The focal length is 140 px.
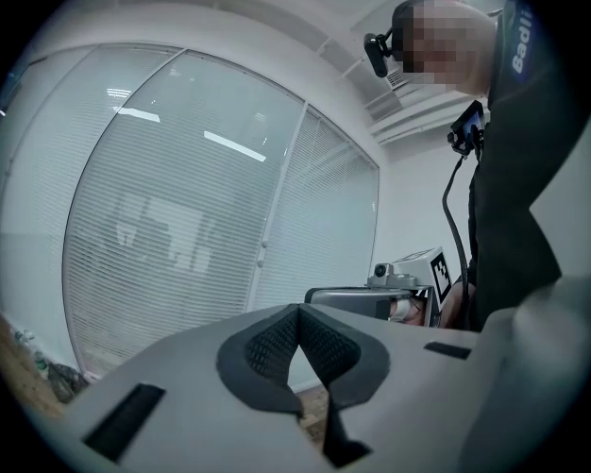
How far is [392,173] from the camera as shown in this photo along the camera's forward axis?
1.53 metres

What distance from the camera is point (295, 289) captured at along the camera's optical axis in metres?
0.86

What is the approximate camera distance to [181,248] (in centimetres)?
58.4

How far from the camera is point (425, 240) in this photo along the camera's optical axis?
3.698ft

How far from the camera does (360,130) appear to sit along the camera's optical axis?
1.30 meters

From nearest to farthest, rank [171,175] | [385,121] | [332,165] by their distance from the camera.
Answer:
1. [171,175]
2. [332,165]
3. [385,121]

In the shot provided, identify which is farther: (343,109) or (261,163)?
(343,109)

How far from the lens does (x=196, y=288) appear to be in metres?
0.61

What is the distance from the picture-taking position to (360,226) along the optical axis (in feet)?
3.90

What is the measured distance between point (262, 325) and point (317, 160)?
1133 millimetres

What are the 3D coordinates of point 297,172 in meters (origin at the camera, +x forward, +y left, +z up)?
(0.904, -0.015, 0.430)

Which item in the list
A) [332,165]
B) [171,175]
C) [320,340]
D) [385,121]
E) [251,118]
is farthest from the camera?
[385,121]

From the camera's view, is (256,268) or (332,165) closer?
(256,268)

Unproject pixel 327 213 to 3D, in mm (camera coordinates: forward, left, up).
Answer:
(1007, -228, 164)

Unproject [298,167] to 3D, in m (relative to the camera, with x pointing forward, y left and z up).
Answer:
(0.910, -0.022, 0.468)

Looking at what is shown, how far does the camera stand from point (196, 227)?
622 millimetres

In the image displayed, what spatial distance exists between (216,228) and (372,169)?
1579mm

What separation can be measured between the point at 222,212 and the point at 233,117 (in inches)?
24.53

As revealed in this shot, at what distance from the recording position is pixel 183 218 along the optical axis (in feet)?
1.94

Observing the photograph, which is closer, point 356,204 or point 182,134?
point 182,134

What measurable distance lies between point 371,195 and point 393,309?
1.45 metres

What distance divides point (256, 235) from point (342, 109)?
1.57 m

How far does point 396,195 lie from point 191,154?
1.95 meters
